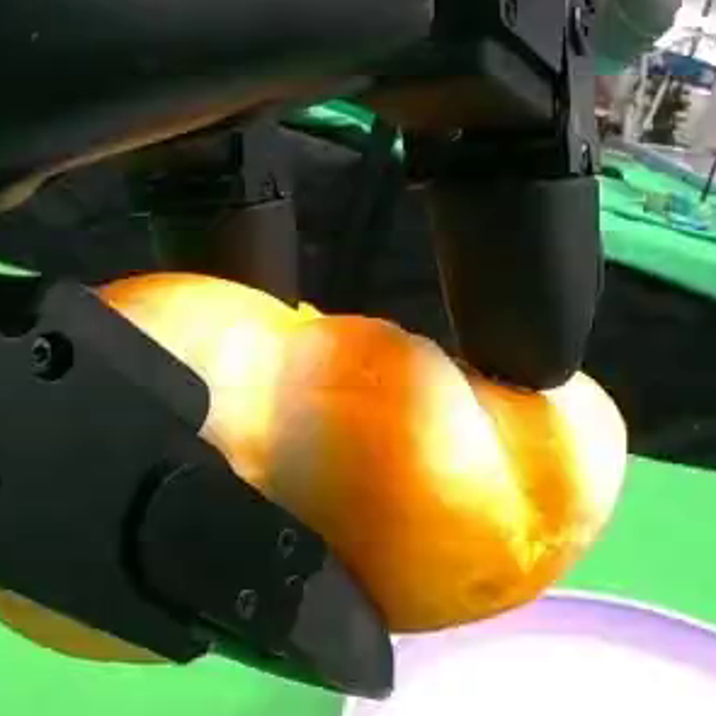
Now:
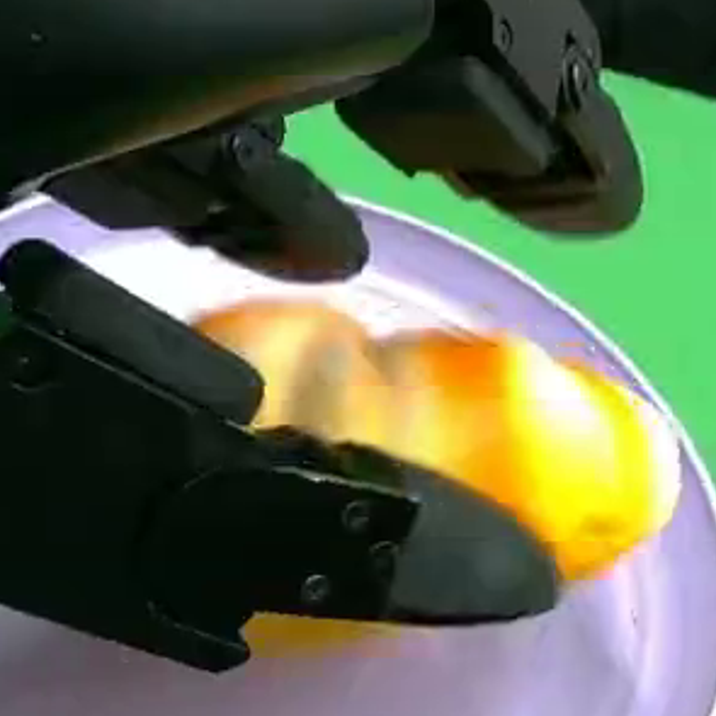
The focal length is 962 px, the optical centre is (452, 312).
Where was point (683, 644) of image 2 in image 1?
out of view
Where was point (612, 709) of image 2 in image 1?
out of view
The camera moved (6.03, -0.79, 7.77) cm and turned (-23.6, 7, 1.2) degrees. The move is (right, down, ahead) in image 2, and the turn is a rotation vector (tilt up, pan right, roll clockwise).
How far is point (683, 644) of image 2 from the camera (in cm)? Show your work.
In image 1: out of view, so can't triangulate
Estimated depth ~ 20.8 cm
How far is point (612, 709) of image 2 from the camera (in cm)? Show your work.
In image 1: out of view, so can't triangulate
Estimated depth ~ 20.0 cm
